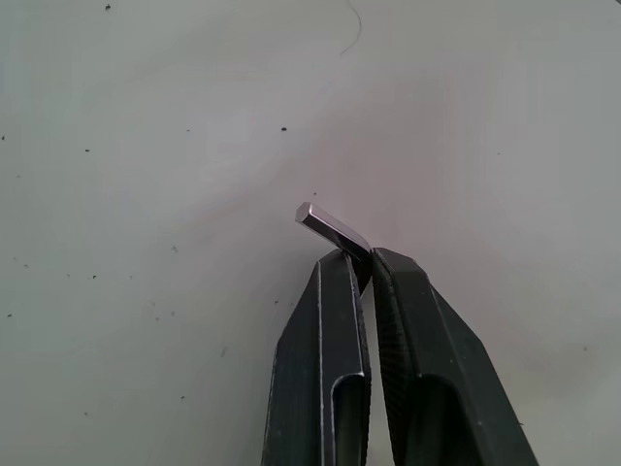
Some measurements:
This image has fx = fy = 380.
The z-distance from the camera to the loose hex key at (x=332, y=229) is 8.9 cm.
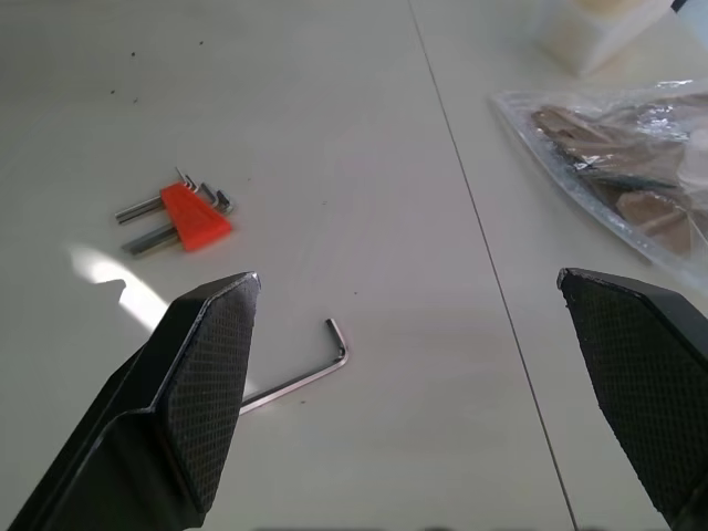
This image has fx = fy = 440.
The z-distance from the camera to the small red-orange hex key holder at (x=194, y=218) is 26.1 cm.
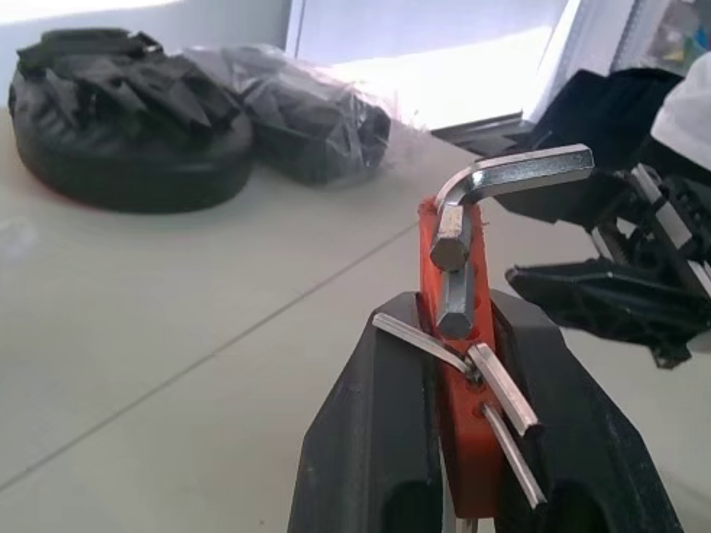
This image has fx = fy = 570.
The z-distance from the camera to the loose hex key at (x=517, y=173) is 8.7 cm.
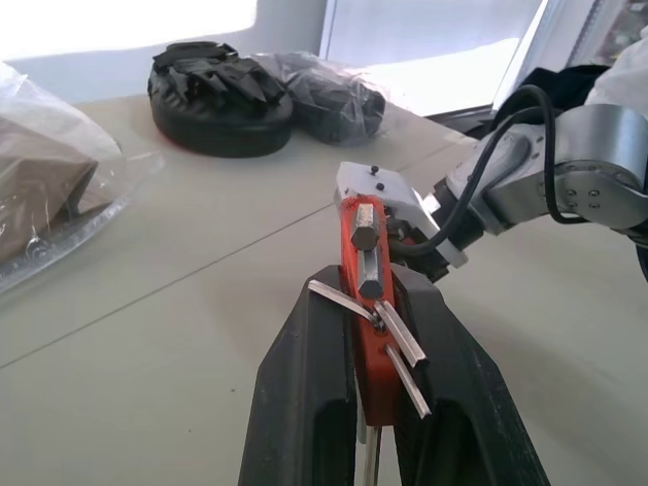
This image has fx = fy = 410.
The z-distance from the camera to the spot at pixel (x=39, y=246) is 31.5 cm.
